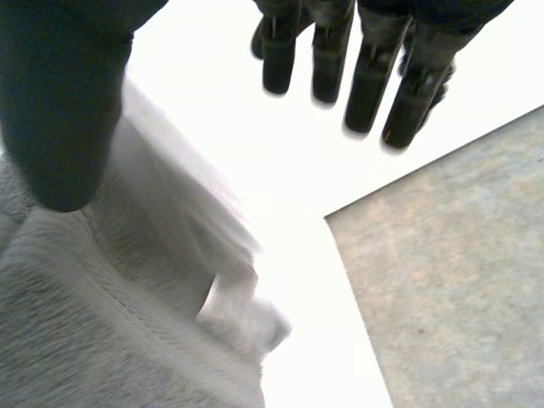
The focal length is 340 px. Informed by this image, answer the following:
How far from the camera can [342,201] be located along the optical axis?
34.43 inches

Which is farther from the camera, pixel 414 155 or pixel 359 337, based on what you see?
pixel 414 155

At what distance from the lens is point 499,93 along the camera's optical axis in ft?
2.51

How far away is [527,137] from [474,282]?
1.199ft

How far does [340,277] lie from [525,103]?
58.8cm

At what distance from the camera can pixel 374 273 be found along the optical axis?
0.75 metres

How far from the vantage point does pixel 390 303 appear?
690mm

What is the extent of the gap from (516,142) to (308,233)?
20.60 inches

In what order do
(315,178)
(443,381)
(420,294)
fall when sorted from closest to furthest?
(443,381)
(420,294)
(315,178)

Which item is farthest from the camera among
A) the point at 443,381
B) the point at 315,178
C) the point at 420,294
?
the point at 315,178

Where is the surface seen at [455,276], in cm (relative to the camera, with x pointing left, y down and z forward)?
(-36.4, 14.8, 65.1)

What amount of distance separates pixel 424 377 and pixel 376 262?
0.819ft

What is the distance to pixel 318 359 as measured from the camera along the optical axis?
38.4 cm

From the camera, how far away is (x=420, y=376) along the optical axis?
1.923ft

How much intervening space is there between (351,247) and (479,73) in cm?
49.0

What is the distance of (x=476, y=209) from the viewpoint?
70.5 centimetres

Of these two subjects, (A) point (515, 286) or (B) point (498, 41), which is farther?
(B) point (498, 41)

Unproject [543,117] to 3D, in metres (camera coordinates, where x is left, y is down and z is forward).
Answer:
(-0.613, -0.187, 0.741)

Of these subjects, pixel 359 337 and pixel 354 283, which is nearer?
pixel 359 337

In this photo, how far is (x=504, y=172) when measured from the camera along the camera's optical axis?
2.352 feet

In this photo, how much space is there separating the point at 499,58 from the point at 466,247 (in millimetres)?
431

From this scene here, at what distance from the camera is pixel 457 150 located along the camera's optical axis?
809 mm

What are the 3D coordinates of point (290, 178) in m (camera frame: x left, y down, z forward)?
(-0.050, -0.055, 0.790)
